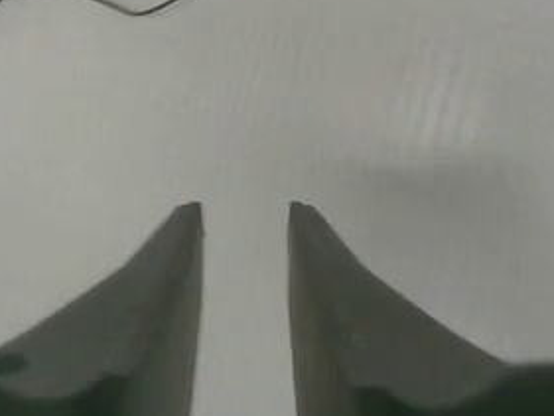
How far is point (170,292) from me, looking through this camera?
About 9.9 centimeters.
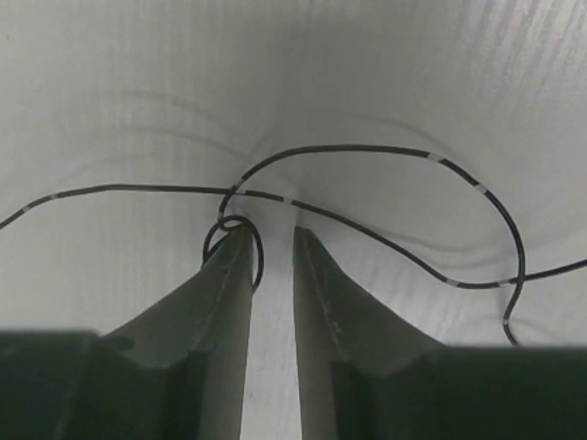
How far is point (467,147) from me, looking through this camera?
About 14.6 centimeters.
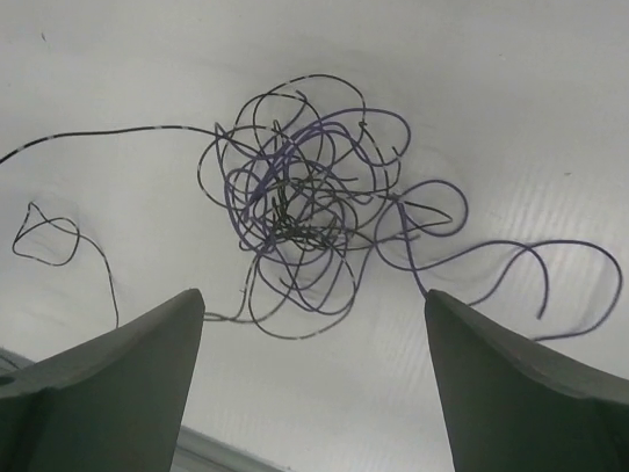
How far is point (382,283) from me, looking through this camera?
About 30.9 centimeters.
